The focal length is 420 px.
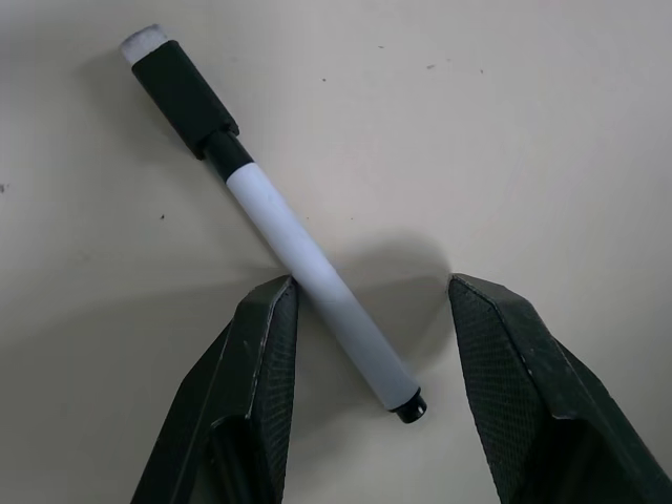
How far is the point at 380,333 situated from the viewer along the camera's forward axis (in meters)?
0.096

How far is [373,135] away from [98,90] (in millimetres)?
67

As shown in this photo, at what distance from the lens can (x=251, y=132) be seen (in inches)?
3.93

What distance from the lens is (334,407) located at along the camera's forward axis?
9.6 cm

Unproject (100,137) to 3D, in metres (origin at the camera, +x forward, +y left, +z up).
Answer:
(0.097, 0.056, 0.028)

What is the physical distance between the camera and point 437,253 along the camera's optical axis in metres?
0.101

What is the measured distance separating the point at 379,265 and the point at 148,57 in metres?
0.070

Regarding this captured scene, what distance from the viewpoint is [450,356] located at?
3.86 inches

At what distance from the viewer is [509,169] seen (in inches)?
4.08

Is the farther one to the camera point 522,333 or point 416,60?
point 416,60

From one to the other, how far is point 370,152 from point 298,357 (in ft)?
0.171

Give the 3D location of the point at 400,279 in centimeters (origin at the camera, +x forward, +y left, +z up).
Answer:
(10.0, -1.6, -0.6)

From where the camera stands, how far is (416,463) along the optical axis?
0.095 metres

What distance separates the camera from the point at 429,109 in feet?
0.342

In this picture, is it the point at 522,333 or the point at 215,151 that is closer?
the point at 522,333

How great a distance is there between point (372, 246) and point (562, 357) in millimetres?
48

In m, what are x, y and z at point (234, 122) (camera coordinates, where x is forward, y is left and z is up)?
(0.096, 0.023, 0.030)

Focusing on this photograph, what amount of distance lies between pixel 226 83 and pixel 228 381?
0.235ft

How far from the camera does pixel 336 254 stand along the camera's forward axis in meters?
0.099

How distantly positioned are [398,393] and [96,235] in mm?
79

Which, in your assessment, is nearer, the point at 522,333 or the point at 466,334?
the point at 522,333
